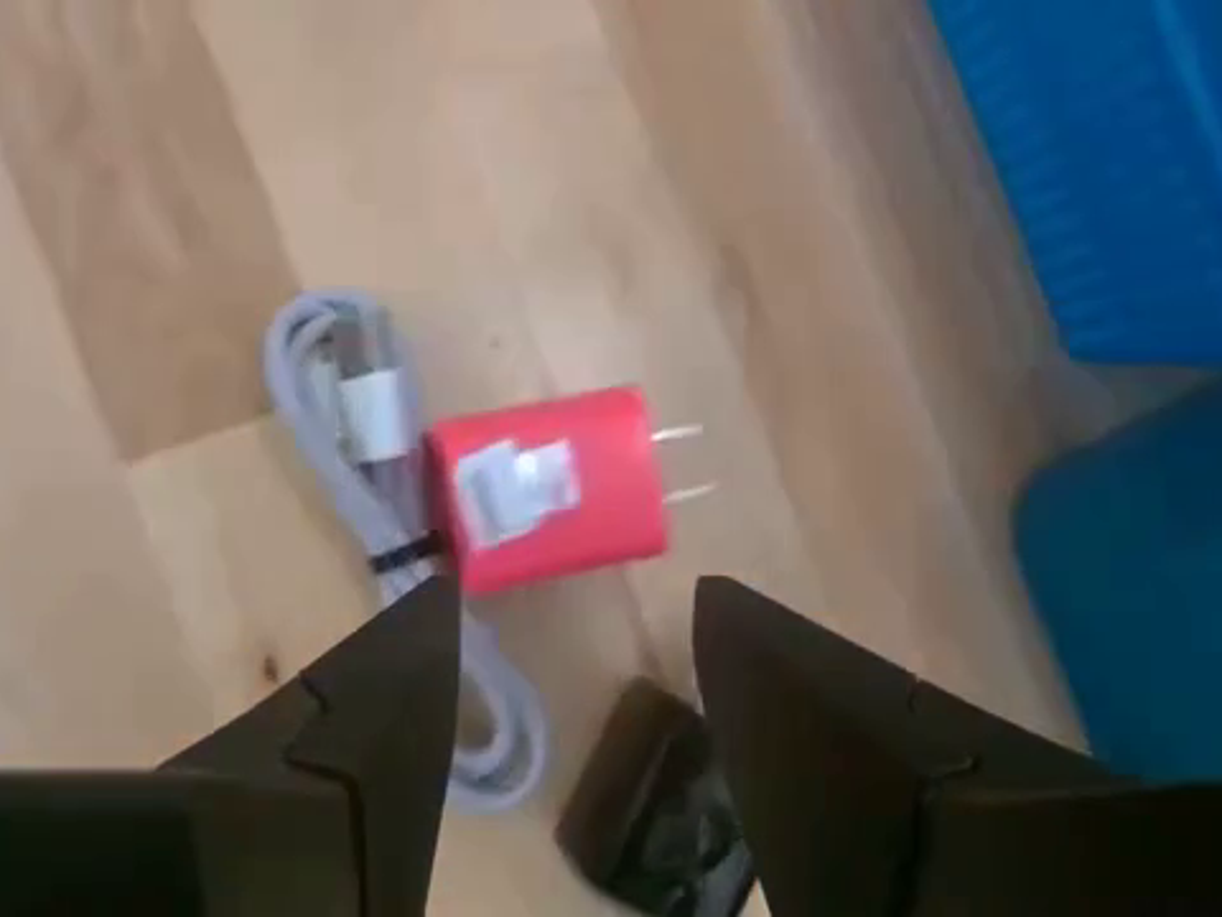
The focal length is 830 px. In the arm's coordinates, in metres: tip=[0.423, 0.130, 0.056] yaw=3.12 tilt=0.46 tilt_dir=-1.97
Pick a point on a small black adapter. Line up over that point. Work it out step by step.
Small black adapter: at (647, 770)
Spot straight below the gripper: (521, 584)
Gap right in the picture ≈ 0.029 m
Gap up in the picture ≈ -0.038 m
Picture right, in the arm's axes = (cos(yaw), sin(yaw)) = (cos(3.12), sin(3.12)) = (-1.000, 0.022)
Picture up, in the arm's axes = (-sin(yaw), cos(yaw)) = (-0.022, -1.000)
Move = gap right × picture right + gap up × picture up = 0.029 × (-1.000, 0.022) + (-0.038) × (-0.022, -1.000) = (-0.028, 0.039) m
Goal = tip + move = (0.423, 0.130) + (-0.028, 0.039) = (0.395, 0.169) m
Distance to move = √((-0.028)² + 0.039²) = 0.048 m
Lined up before the move (within 0.02 m)? 0.048 ≥ 0.02, so no
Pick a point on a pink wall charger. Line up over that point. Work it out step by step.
Pink wall charger: at (551, 487)
Spot straight below the gripper: (521, 584)
Gap right in the picture ≈ 0.005 m
Gap up in the picture ≈ 0.017 m
Picture right, in the arm's axes = (cos(yaw), sin(yaw)) = (cos(3.12), sin(3.12)) = (-1.000, 0.022)
Picture up, in the arm's axes = (-sin(yaw), cos(yaw)) = (-0.022, -1.000)
Move = gap right × picture right + gap up × picture up = 0.005 × (-1.000, 0.022) + 0.017 × (-0.022, -1.000) = (-0.005, -0.017) m
Goal = tip + move = (0.423, 0.130) + (-0.005, -0.017) = (0.418, 0.113) m
Distance to move = √((-0.005)² + (-0.017)²) = 0.018 m
Lined up before the move (within 0.02 m)? 0.018 < 0.02, so yes
